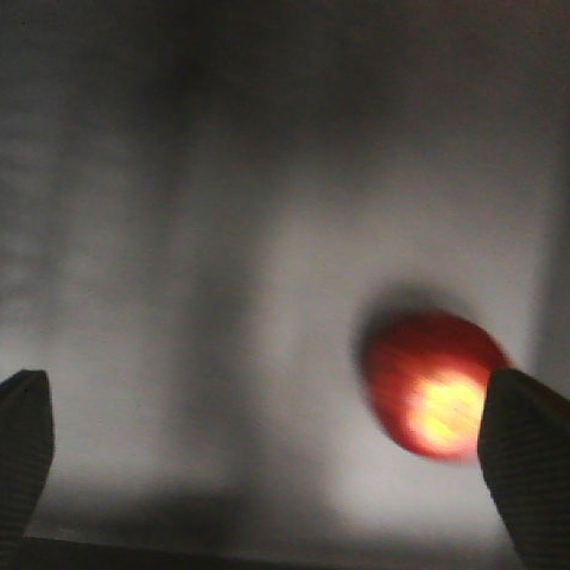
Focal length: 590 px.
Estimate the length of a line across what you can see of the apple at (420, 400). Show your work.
True size ≈ 7.6 cm
Edges: (403, 447), (452, 314)
Size in the image = √((452 - 403)² + (447 - 314)²) = 142 px
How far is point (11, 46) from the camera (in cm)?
34.4
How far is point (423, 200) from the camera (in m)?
0.343
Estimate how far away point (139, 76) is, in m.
0.343
